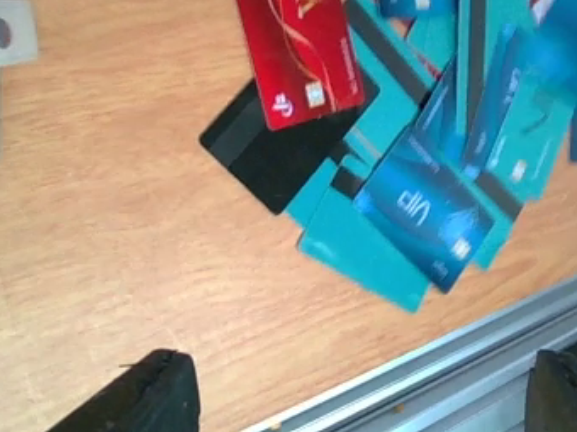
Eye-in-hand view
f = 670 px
The point at (x=499, y=217) and the point at (x=192, y=276) differ in depth, and the closer of them is the point at (x=192, y=276).
The actual distance between the point at (x=499, y=217) and the point at (x=430, y=160) is close to 6.4 cm.
In the real scene, the point at (x=192, y=276) and the point at (x=330, y=397) are separated by 10.1 cm, point to point.
The camera is separated from the point at (x=430, y=160) by 35.1 cm.
Relative to the camera, the point at (x=330, y=397) sits at a depth of 34.6 cm.
In the comparison between the point at (x=479, y=68) and the point at (x=263, y=68), the closer to the camera is the point at (x=263, y=68).
The camera is separated from the point at (x=50, y=85) by 26.5 cm.
